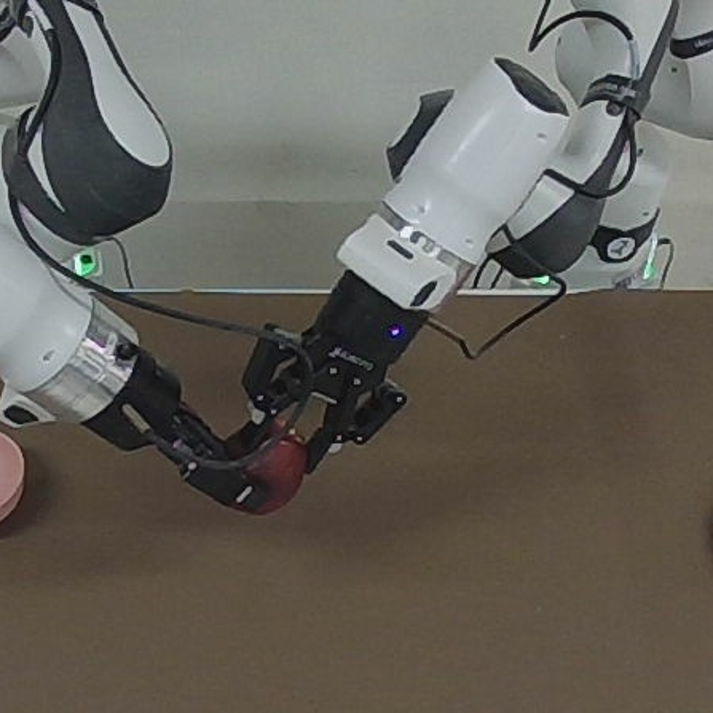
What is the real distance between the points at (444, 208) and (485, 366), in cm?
49.6
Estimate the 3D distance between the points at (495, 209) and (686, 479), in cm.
50.7
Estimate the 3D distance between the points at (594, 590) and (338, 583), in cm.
26.0
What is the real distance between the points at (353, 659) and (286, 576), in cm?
11.3
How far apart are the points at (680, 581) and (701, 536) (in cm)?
6.4
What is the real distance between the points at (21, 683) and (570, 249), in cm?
62.8
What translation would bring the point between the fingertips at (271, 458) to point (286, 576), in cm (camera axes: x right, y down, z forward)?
1.1, 11.8, 17.8
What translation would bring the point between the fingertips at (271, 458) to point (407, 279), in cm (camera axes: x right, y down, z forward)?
9.6, -12.1, -15.0
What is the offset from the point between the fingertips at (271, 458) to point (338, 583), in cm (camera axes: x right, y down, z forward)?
6.5, 12.4, 17.4
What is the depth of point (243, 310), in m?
1.226
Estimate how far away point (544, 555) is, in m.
1.020
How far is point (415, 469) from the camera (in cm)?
108.4
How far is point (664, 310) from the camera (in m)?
1.222
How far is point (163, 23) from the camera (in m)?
1.620
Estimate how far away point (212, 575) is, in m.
1.001
